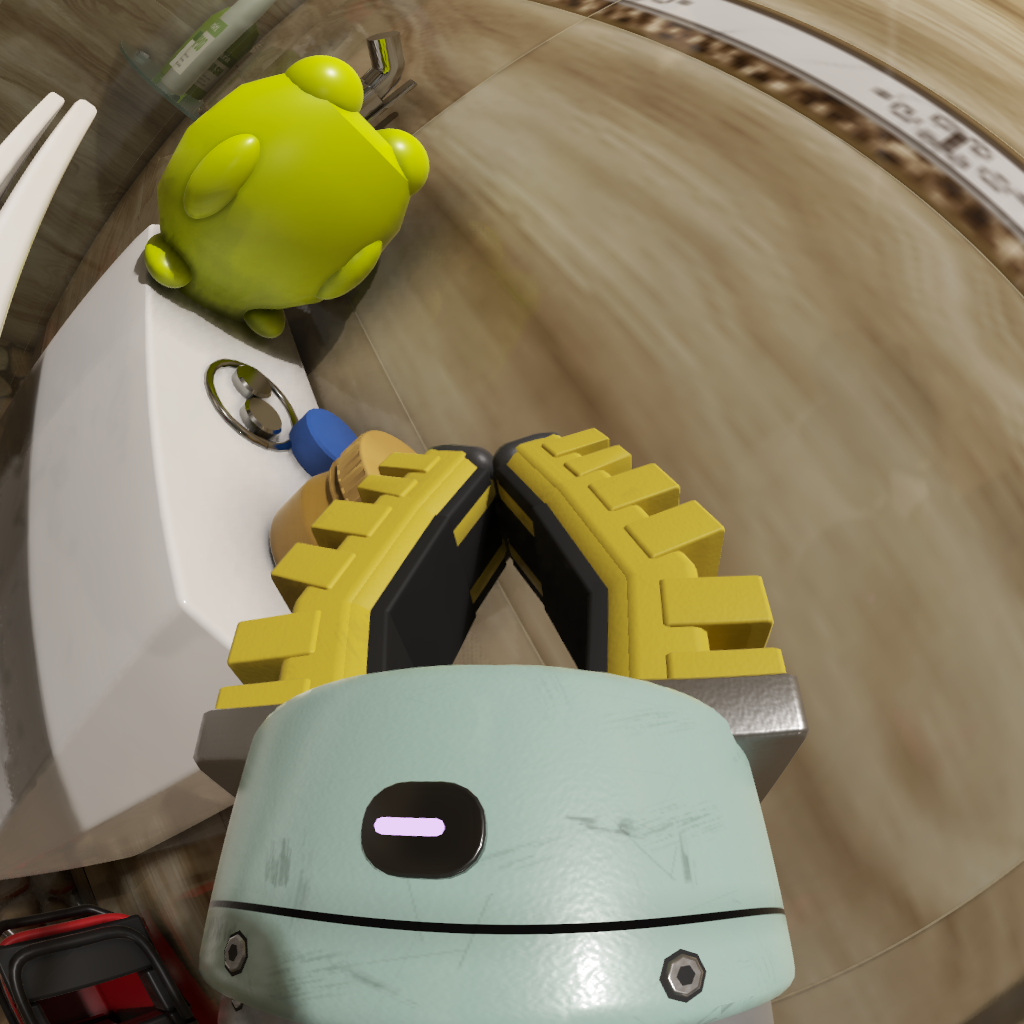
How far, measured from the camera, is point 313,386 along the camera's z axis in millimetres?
328

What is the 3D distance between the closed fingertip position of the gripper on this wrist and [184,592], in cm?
11.3

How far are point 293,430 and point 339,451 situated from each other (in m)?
0.029

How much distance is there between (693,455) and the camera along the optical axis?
8.48 inches

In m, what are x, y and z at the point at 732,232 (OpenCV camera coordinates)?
(0.111, -0.141, 0.222)

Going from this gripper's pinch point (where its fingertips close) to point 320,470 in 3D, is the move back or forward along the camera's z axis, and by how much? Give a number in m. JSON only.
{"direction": "forward", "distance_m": 0.139}

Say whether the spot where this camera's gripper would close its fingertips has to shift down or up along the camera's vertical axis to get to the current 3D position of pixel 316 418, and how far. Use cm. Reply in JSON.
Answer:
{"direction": "up", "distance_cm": 5.2}

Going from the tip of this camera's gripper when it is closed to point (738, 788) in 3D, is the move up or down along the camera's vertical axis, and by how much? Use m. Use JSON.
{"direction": "down", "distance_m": 0.026}

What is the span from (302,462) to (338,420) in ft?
0.132

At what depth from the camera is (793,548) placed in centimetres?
19.1

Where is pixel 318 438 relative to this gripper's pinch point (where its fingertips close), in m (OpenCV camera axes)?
(-0.096, -0.039, 0.133)

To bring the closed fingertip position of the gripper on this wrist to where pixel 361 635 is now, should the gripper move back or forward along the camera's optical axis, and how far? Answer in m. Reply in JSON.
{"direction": "back", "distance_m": 0.043}

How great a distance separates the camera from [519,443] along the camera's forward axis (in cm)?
11.1

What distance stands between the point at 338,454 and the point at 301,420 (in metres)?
0.028

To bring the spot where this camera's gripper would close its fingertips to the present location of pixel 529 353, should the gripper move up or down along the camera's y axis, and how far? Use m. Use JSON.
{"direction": "up", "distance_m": 0.083}

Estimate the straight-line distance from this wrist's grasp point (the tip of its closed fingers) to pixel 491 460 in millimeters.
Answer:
15

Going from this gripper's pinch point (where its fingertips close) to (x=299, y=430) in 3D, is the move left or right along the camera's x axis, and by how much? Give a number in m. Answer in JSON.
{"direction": "left", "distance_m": 0.108}

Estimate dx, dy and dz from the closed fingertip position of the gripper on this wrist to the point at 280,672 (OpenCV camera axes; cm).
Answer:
(-3.2, 2.2, -4.8)

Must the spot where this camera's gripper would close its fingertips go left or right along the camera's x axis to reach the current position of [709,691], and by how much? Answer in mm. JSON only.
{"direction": "right", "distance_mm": 26}

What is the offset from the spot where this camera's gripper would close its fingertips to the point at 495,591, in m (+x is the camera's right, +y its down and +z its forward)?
(-0.005, 0.036, 0.126)
